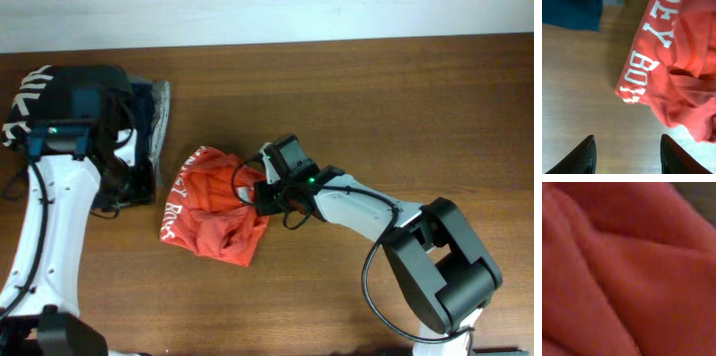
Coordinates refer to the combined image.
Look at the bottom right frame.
### What's the distance to the spot at (694, 269) from the camera position? Give it in cm. No need to be exact. Write numbers in words.
ten centimetres

### does the spot at (590, 208) exceed 20 centimetres in distance from the camera
no

### How far into the scene is the spot at (594, 212), counting from the camera? Give it in cm. No need to be exact. Write numbers in words.
ten centimetres

### In the actual world, the spot at (553, 327) is how far from the spot at (684, 246)? Give it in cm. No need to be exact. Write numbers in words.
four centimetres

